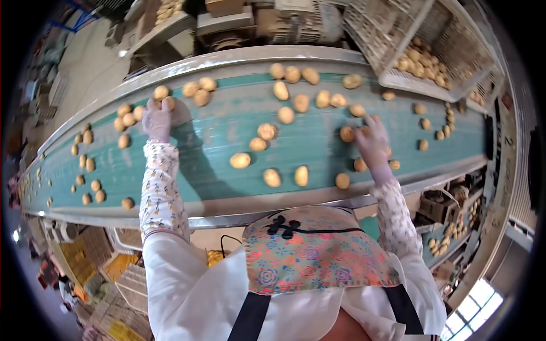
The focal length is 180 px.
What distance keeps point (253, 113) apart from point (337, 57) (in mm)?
301

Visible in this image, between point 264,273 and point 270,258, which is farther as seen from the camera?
point 270,258

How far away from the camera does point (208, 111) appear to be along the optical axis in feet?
1.492

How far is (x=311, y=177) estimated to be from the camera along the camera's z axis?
1.691 feet

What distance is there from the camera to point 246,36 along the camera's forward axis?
377mm

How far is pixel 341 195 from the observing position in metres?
0.524

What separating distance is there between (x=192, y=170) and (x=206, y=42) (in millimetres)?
381

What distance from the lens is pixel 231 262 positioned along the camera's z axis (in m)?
0.230

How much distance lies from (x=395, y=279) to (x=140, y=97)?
746 millimetres

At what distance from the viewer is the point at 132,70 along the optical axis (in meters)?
0.672

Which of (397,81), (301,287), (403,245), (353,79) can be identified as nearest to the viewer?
(301,287)

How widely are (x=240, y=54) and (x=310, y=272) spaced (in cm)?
49.4

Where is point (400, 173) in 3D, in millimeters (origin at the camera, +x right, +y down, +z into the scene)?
(499, 12, 560)

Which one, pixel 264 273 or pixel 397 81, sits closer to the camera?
pixel 264 273

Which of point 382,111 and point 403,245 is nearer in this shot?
point 403,245

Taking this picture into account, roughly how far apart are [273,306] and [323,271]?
7.8cm

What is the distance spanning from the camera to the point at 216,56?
0.380 m

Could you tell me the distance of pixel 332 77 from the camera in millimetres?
458

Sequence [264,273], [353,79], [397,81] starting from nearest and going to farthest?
[264,273], [397,81], [353,79]

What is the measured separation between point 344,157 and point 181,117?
0.512m

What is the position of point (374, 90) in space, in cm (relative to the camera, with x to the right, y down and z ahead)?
(34.8, -27.6, 48.7)

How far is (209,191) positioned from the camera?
0.501 meters

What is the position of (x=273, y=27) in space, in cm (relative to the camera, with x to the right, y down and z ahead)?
(0.1, -35.9, 33.2)
